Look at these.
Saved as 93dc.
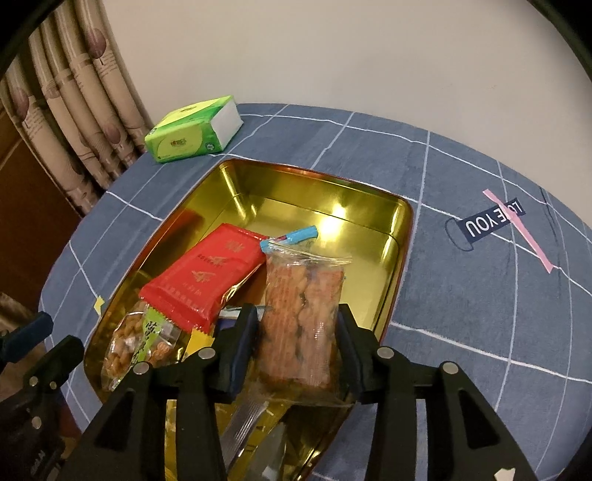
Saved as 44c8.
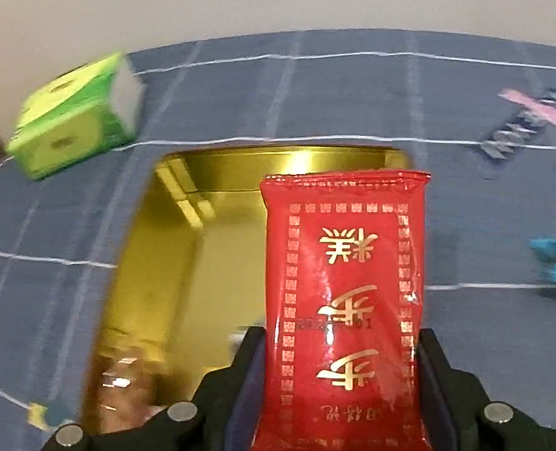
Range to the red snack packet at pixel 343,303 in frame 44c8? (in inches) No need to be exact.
4 inches
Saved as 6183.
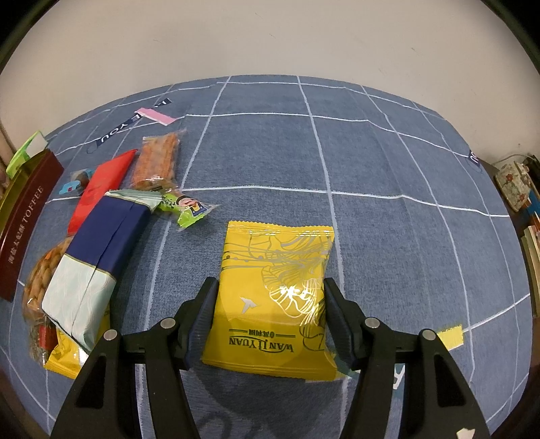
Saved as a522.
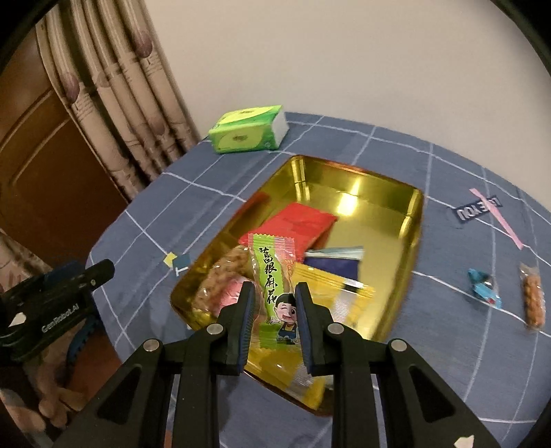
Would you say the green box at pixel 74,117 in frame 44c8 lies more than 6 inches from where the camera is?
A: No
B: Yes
B
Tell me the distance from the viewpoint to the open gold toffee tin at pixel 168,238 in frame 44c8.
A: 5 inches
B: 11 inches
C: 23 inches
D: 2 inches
B
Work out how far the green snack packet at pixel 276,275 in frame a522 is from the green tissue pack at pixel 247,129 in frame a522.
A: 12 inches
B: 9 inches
A
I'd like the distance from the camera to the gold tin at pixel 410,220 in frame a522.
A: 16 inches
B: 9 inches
B
